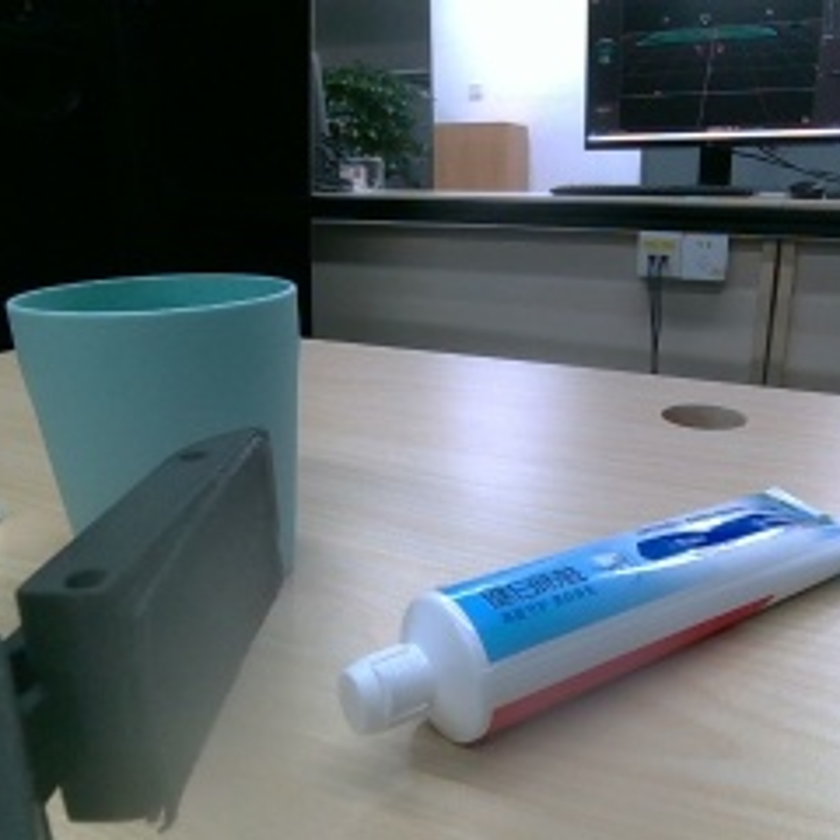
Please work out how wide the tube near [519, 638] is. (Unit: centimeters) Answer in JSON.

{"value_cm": 3}

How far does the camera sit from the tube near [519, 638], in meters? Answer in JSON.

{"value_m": 0.18}

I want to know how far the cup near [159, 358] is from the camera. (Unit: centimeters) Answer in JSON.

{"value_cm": 21}

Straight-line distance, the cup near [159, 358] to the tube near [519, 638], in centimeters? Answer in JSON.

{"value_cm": 12}

